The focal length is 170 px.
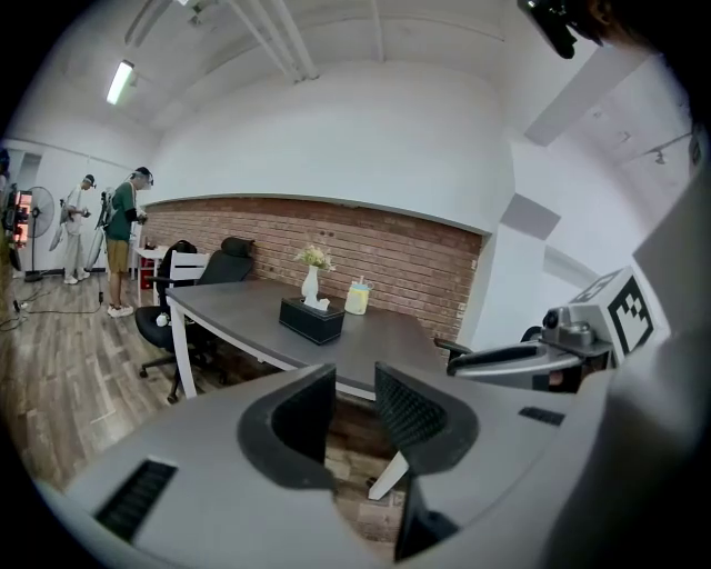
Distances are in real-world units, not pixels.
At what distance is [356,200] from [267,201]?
816 mm

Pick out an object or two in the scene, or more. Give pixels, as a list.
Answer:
- white desk leg [384, 478]

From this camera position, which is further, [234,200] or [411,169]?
[234,200]

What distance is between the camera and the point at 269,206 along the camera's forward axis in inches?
49.31

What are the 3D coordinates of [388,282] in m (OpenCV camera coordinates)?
(0.216, -0.010, 1.165)

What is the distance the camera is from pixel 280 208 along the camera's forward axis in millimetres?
1240

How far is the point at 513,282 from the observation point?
84.1cm

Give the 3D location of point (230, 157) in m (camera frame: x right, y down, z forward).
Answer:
(-1.233, -1.235, 1.154)

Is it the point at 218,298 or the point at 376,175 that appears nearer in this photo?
the point at 218,298

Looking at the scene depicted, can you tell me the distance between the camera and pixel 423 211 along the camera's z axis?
3.179ft

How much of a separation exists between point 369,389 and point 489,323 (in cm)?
94.3

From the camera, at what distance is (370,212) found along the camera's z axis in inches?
45.16

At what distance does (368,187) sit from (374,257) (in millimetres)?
477

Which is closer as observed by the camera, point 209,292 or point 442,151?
point 209,292

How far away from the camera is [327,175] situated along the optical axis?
103.8 cm

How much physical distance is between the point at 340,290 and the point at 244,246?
0.851 meters

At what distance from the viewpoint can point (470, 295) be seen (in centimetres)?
108.1

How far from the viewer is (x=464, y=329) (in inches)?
40.90
